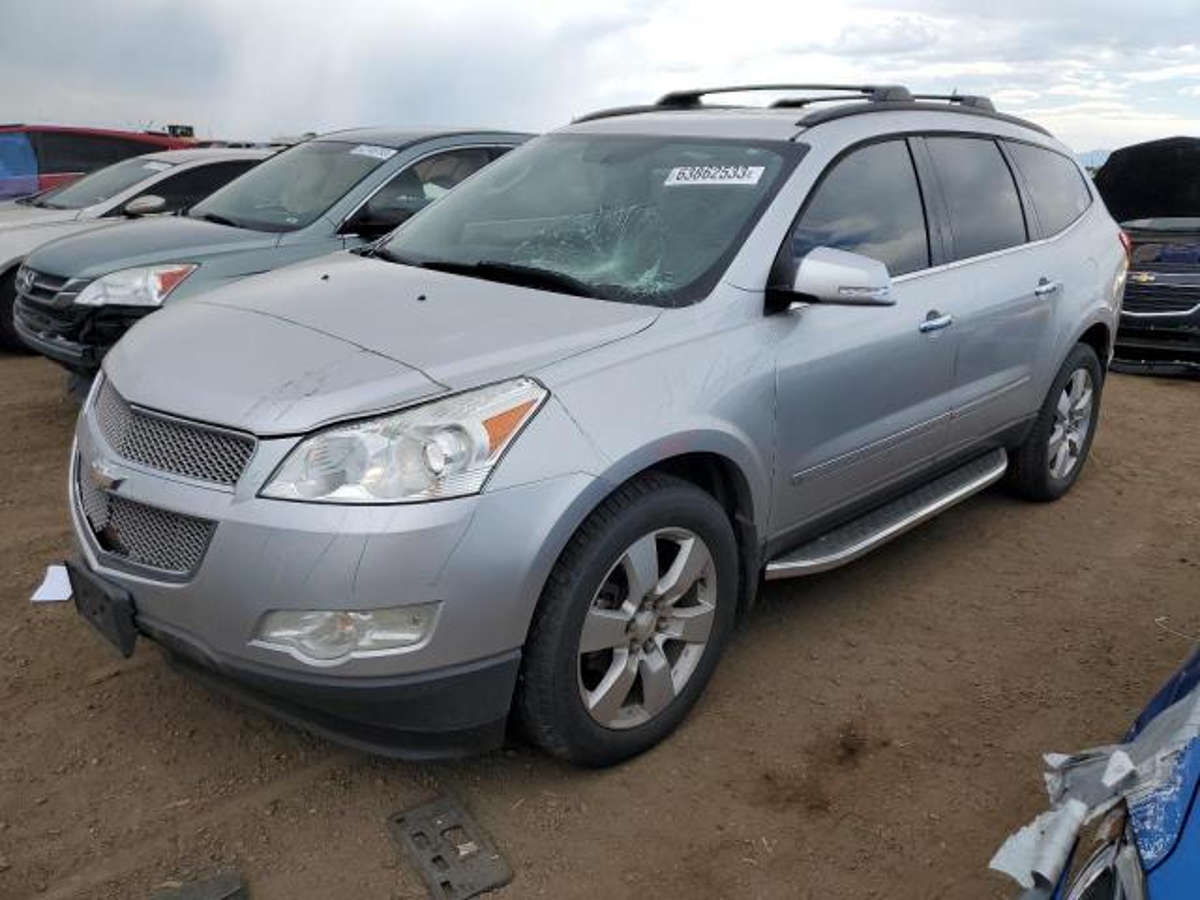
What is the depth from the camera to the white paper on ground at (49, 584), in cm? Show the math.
Opposite edges: (31, 595), (72, 595)
True size across the view ~ 14.7 cm
Apparent size = 72 - 31 = 41 px
Focal length ~ 1040 px
Distance from the camera = focal length * true size / apparent size = 1040 * 14.7 / 41 = 372.9 cm
